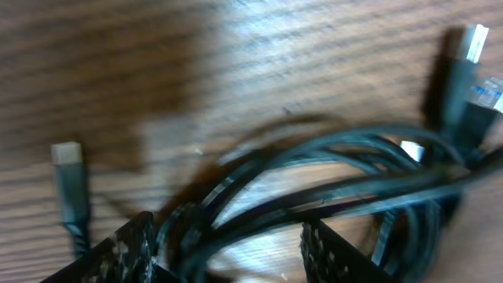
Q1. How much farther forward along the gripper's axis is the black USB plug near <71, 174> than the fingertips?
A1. I'd say 14 mm.

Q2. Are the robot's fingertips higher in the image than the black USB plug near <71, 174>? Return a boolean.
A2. False.

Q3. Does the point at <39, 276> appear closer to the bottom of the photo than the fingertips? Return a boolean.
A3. True.

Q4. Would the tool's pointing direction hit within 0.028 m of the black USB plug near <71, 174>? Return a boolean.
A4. false

